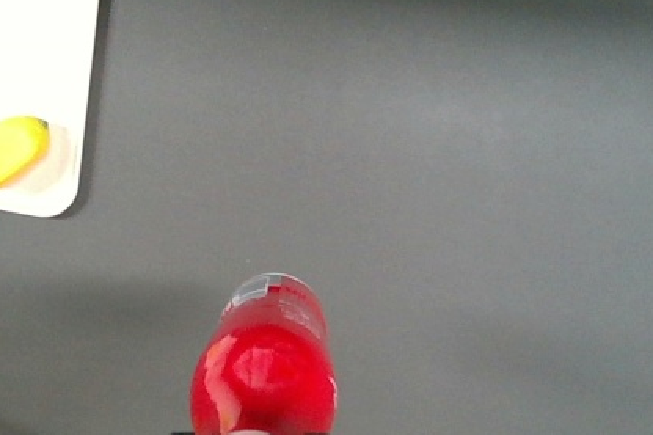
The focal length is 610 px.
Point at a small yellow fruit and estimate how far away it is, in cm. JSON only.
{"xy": [11, 145], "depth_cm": 52.4}
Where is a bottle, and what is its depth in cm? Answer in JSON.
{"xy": [262, 383], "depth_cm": 17.7}
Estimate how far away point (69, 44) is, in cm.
54.9
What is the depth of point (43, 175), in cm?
57.2
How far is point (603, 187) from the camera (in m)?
0.569
